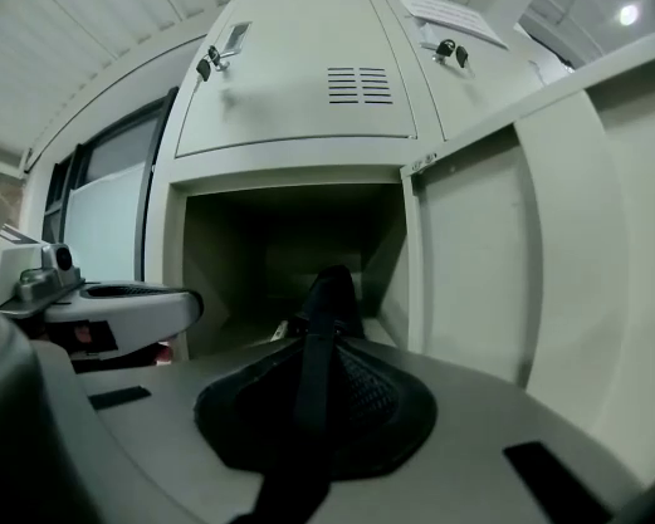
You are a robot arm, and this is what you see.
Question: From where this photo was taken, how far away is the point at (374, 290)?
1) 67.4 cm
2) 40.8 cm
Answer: 2)

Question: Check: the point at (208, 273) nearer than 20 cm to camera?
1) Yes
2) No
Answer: 2)

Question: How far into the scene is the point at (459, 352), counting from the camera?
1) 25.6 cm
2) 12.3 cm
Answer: 2)

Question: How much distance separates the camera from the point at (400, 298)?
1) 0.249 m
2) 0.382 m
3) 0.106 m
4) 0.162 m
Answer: 1)

